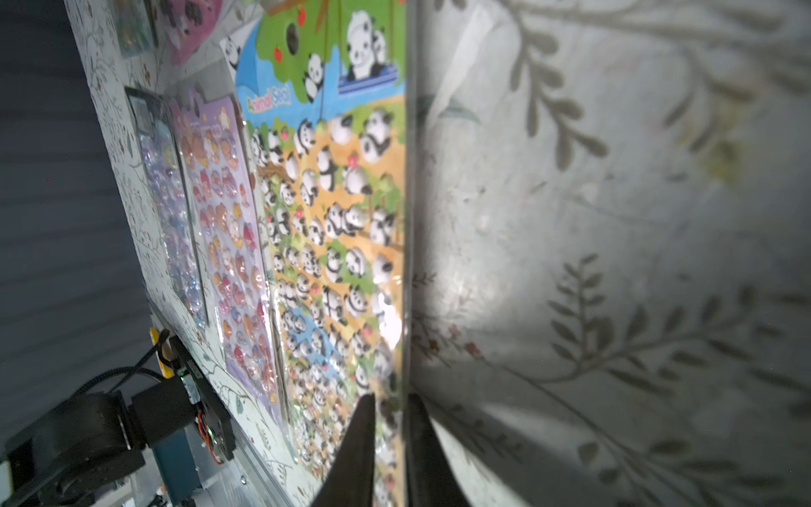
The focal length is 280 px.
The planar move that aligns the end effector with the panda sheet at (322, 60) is 0.9 inches to the left and 3.8 inches up.
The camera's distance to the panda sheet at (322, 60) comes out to 3.3 inches.
